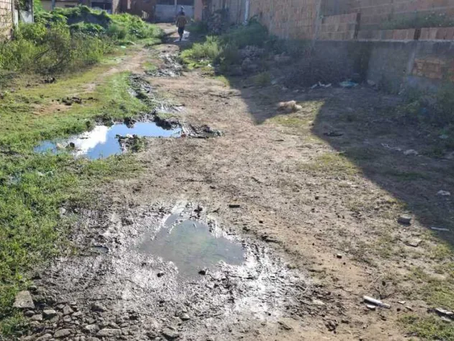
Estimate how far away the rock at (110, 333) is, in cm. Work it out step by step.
Opposite edges: (96, 333), (122, 332)
True size ≈ 14.2 cm
Size in pixels = √((122 − 96)² + (333 − 332)²) = 26 px
Focal length ≈ 420 px
Depth = focal length × true size / size in pixels = 420 × 14.2 / 26 = 229.4 cm
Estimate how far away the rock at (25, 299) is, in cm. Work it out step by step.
Opposite edges: (12, 305), (35, 305)
True size ≈ 13.4 cm
Size in pixels = 35 − 12 = 23 px
Depth = focal length × true size / size in pixels = 420 × 13.4 / 23 = 244.7 cm
